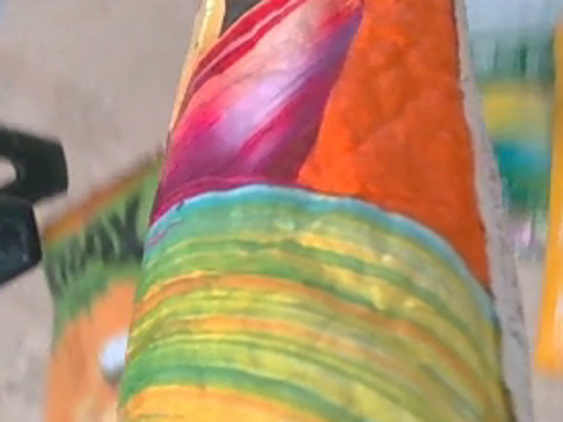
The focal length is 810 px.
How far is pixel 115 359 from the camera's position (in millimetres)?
410

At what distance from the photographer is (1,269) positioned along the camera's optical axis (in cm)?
17.6

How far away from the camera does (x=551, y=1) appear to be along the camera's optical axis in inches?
12.67

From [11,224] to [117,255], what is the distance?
0.27 meters

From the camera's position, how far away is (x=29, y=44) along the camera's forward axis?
686 millimetres

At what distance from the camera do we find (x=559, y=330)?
286 millimetres

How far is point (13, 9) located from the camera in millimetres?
734

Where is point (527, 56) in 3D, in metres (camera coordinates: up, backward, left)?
(0.057, -0.321, -0.092)

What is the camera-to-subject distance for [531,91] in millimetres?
316

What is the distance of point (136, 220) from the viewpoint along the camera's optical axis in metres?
0.44

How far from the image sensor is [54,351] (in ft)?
1.56

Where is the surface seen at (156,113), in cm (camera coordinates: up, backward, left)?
(6.2, -52.5, 8.2)

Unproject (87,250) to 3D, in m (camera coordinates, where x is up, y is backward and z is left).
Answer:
(-0.023, -0.451, 0.111)
